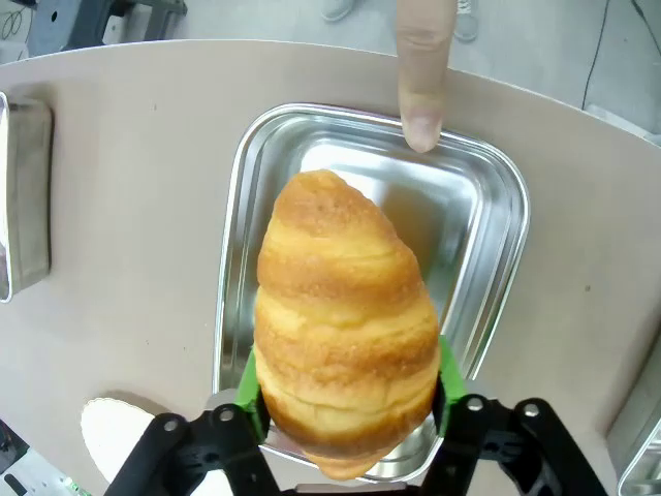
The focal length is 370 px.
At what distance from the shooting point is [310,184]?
0.098 metres

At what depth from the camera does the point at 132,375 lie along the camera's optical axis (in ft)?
0.946

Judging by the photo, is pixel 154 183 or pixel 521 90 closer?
pixel 521 90

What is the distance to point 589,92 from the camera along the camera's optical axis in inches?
33.11

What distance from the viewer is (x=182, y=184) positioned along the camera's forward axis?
0.745 ft

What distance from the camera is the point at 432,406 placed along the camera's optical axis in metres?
0.116

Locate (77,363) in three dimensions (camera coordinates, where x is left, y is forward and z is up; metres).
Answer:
(0.260, 0.309, -0.110)

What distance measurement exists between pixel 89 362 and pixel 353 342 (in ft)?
1.086

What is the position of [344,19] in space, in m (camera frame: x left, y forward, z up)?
(-0.039, 0.931, 0.689)

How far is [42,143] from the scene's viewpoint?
23.6 centimetres

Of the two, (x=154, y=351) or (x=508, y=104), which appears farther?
(x=154, y=351)

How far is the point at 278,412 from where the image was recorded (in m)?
0.104

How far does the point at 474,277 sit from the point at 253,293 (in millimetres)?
119

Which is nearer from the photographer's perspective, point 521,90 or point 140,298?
point 521,90

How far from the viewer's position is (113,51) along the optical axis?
21.3 centimetres

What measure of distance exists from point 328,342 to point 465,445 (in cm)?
4.5

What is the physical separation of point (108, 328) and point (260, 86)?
237mm

